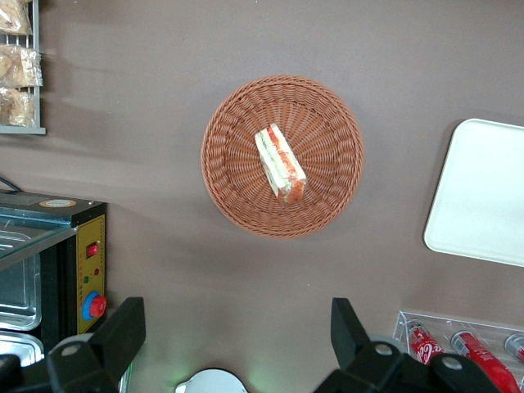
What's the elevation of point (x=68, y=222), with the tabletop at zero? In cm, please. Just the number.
12.1

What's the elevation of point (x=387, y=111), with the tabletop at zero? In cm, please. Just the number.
0.0

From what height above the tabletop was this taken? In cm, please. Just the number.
62.9

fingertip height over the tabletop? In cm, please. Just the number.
48.0

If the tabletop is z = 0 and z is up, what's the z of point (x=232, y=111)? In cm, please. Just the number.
3.0

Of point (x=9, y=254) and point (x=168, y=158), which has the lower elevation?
point (x=168, y=158)

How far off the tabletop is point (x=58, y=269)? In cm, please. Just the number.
13.4

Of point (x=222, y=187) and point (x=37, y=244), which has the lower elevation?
point (x=222, y=187)

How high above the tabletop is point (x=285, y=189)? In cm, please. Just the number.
12.9

